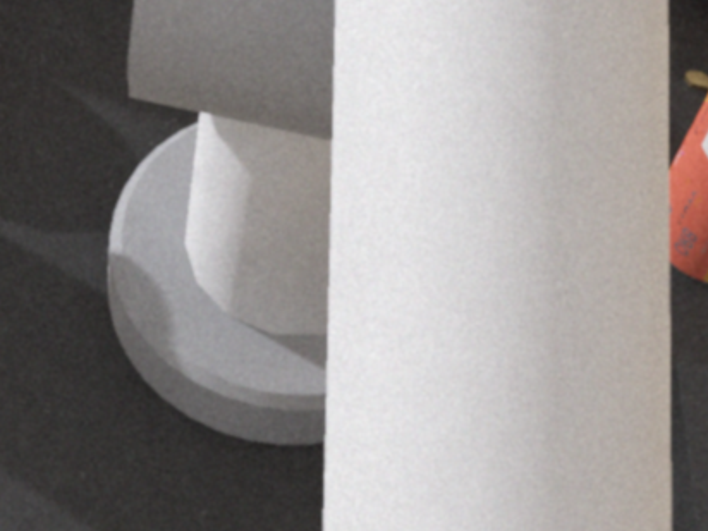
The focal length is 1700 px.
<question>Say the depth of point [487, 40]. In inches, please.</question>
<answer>14.5</answer>
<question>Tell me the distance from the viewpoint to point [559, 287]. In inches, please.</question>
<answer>14.2</answer>
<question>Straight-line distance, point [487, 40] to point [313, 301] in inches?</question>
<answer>9.2</answer>
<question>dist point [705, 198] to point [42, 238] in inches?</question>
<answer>10.0</answer>
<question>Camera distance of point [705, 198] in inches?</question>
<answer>25.6</answer>
